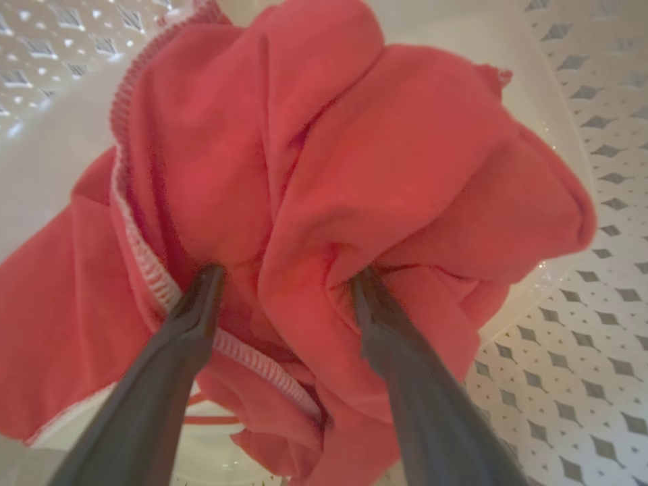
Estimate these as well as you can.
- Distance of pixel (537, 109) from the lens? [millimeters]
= 122
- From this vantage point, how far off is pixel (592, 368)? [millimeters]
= 129
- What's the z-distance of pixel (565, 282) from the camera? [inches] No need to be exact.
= 6
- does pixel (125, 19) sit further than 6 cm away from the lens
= Yep
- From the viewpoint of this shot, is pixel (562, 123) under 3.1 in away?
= Nope
